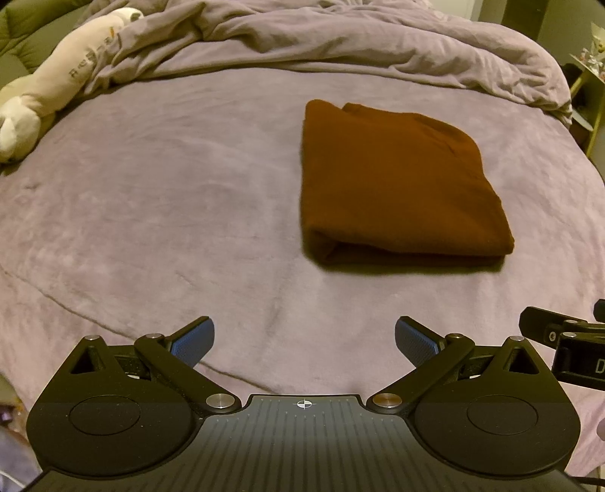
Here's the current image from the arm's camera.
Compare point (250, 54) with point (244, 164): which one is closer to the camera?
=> Point (244, 164)
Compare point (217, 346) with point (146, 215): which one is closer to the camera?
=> Point (217, 346)
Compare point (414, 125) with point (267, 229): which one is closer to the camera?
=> Point (267, 229)
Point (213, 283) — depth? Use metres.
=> About 0.263 m
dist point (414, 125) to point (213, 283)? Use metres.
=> About 0.332 m
